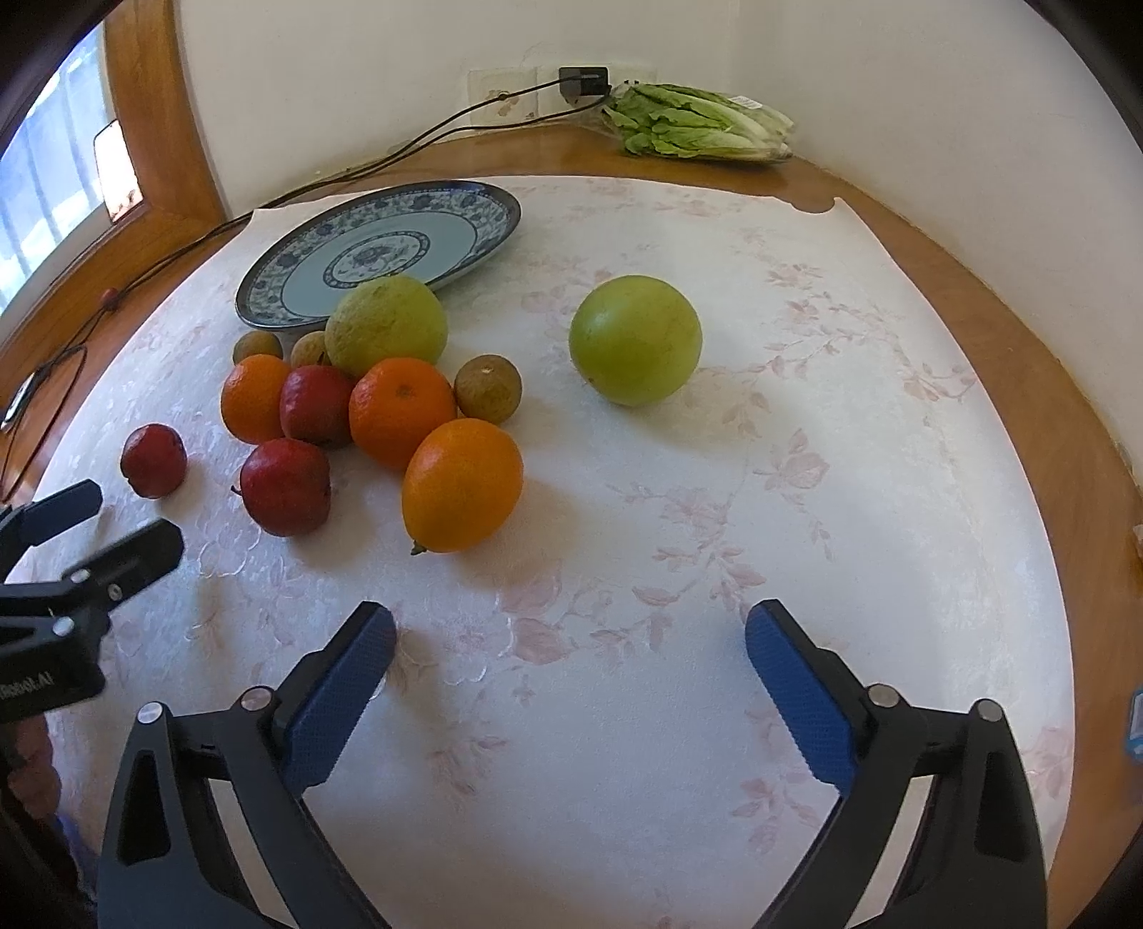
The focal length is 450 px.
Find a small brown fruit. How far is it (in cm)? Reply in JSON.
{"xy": [486, 388], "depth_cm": 13.6}
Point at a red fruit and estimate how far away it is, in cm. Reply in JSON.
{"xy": [283, 482], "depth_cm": 11.2}
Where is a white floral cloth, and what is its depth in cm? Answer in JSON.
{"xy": [573, 749], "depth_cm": 9.7}
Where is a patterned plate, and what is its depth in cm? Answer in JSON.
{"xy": [430, 230], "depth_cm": 23.5}
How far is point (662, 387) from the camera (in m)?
0.139
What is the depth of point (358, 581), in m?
0.122
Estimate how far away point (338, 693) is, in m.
0.075
